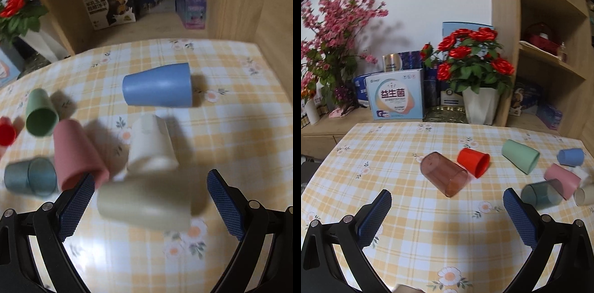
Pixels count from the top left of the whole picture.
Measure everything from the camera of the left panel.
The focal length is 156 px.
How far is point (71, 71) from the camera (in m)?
0.36
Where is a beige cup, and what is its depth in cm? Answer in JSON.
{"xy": [144, 204], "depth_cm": 14.5}
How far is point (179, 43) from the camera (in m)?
0.35
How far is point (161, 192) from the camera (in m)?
0.15
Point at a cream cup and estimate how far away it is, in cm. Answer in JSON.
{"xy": [152, 142], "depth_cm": 18.0}
